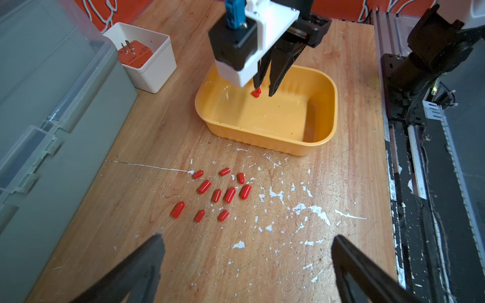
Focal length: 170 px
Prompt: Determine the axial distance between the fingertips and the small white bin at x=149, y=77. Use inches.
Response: 12.2 in

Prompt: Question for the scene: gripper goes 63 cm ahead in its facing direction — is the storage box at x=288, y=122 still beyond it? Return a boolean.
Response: false

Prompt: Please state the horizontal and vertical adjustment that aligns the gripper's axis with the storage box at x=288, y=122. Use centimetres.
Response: right 9.1 cm and down 3.1 cm

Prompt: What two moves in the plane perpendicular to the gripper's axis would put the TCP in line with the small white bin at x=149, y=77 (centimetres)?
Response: left 19.8 cm and up 4.9 cm

